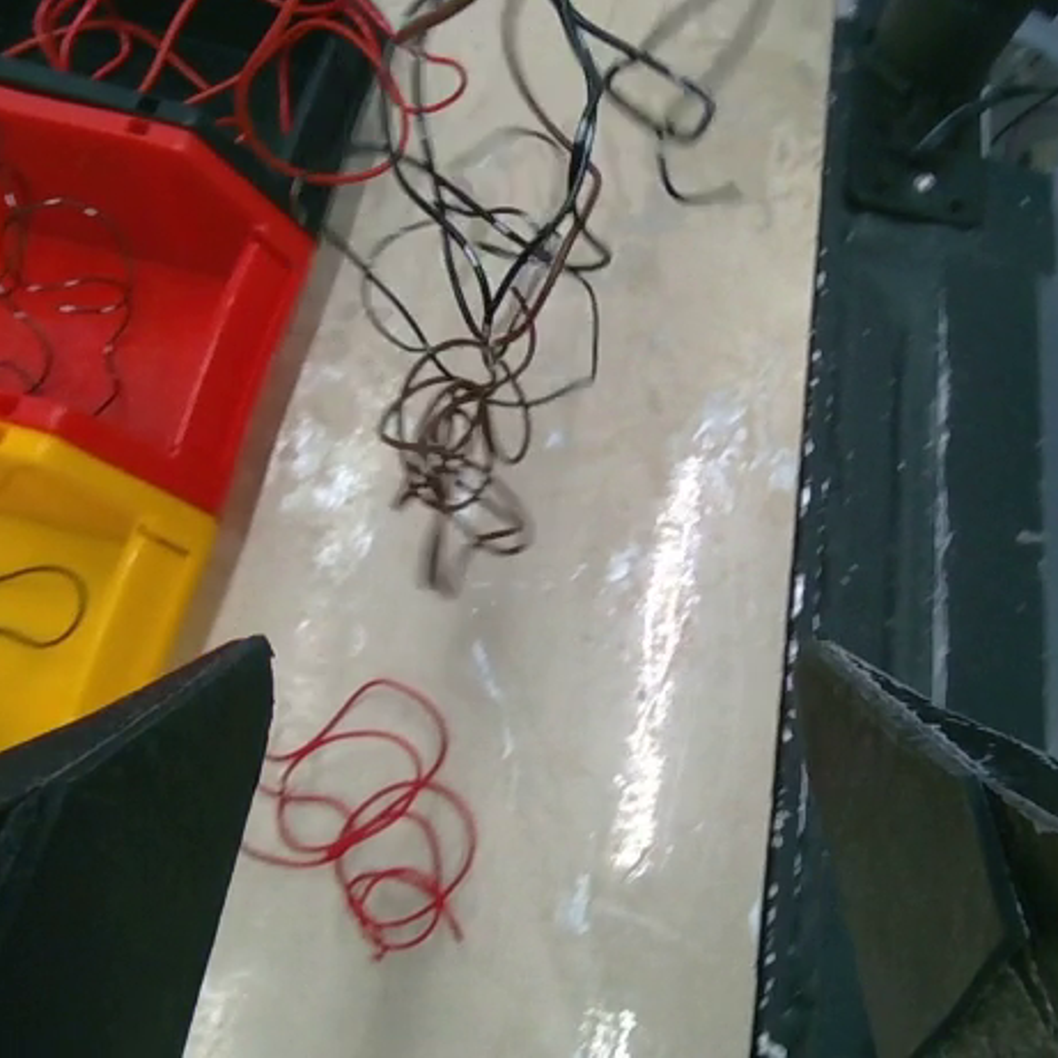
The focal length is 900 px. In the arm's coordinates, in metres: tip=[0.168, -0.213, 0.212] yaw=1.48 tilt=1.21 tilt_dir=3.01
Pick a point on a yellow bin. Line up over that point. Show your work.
Yellow bin: pixel (5, 696)
Spot straight below the gripper: (491, 768)
Gap right in the image ≈ -0.172 m
Gap up in the image ≈ 0.021 m
Image right, in the arm's axes = (cos(yaw), sin(yaw)) = (cos(1.48), sin(1.48)) = (0.091, 0.996)
Image up, in the arm's axes = (-sin(yaw), cos(yaw)) = (-0.996, 0.091)
Move = gap right × image right + gap up × image up = -0.172 × (0.091, 0.996) + 0.021 × (-0.996, 0.091) = (-0.037, -0.169) m
Target = tip + move = (0.168, -0.213) + (-0.037, -0.169) = (0.131, -0.382) m
Length of the move = √((-0.037)² + (-0.169)²) = 0.173 m
Lined up before the move (within 0.02 m)? 0.173 ≥ 0.02, so no
